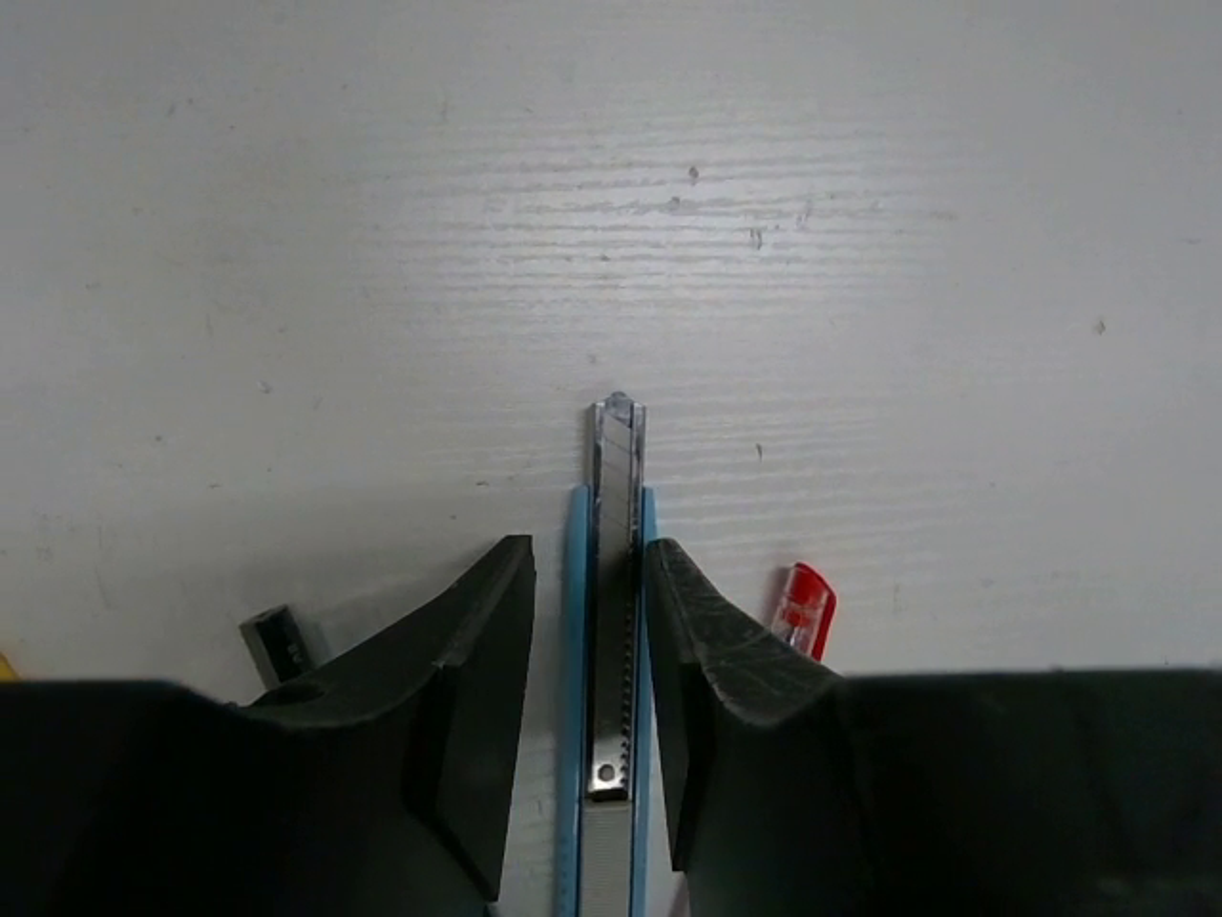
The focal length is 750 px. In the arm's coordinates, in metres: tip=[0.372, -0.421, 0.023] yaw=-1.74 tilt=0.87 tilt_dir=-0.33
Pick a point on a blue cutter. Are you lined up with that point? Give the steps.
Blue cutter: at (611, 574)
Spot straight below the gripper: (585, 548)
Offset right in the picture ~ 0.006 m
Offset up in the picture ~ -0.005 m
Picture right, in the arm's axes = (cos(yaw), sin(yaw)) = (cos(-1.74), sin(-1.74)) = (-0.168, -0.986)
Picture up, in the arm's axes = (-sin(yaw), cos(yaw)) = (0.986, -0.168)
Move = offset right * picture right + offset up * picture up = 0.006 * (-0.168, -0.986) + (-0.005) * (0.986, -0.168) = (-0.006, -0.005) m
Target = tip + move = (0.372, -0.421) + (-0.006, -0.005) = (0.366, -0.426) m
Distance to move = sqrt((-0.006)**2 + (-0.005)**2) = 0.008 m
Lined up (within 0.02 m)? 0.008 < 0.02, so yes
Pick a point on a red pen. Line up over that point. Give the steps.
Red pen: at (808, 608)
Spot straight below the gripper: (585, 548)
Offset right in the picture ~ 0.048 m
Offset up in the picture ~ -0.013 m
Picture right, in the arm's axes = (cos(yaw), sin(yaw)) = (cos(-1.74), sin(-1.74)) = (-0.168, -0.986)
Picture up, in the arm's axes = (-sin(yaw), cos(yaw)) = (0.986, -0.168)
Move = offset right * picture right + offset up * picture up = 0.048 * (-0.168, -0.986) + (-0.013) * (0.986, -0.168) = (-0.021, -0.045) m
Target = tip + move = (0.372, -0.421) + (-0.021, -0.045) = (0.351, -0.466) m
Distance to move = sqrt((-0.021)**2 + (-0.045)**2) = 0.050 m
Lined up before moving (within 0.02 m)? 0.050 >= 0.02, so no
